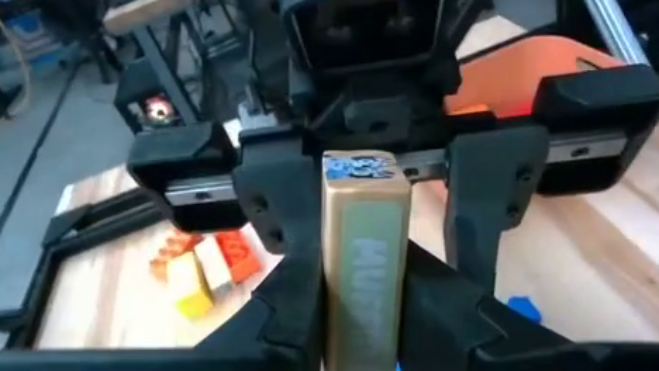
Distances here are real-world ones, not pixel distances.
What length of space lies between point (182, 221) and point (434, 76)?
0.115 meters

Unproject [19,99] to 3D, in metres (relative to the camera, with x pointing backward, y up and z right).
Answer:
(-4.336, 0.858, -3.078)

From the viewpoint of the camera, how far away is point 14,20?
4.133 meters

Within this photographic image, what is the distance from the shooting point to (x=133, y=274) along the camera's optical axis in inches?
20.79

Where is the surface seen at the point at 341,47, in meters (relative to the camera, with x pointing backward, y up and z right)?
(-0.145, 0.044, 0.004)

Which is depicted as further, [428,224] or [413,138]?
[428,224]

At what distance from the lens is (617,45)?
0.518 metres

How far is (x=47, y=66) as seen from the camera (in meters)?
4.642

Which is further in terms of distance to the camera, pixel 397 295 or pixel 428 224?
pixel 428 224

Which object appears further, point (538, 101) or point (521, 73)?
point (521, 73)

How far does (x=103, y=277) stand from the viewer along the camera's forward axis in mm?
539

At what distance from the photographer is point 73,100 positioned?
152.05 inches

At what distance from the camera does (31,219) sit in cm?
256.1

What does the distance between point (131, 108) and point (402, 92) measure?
213.4 centimetres

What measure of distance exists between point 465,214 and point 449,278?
2.73 inches

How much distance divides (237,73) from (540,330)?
2.974 meters

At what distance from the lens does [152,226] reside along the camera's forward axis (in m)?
0.590

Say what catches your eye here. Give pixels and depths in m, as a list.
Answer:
- long tan block (363, 262): 0.084 m
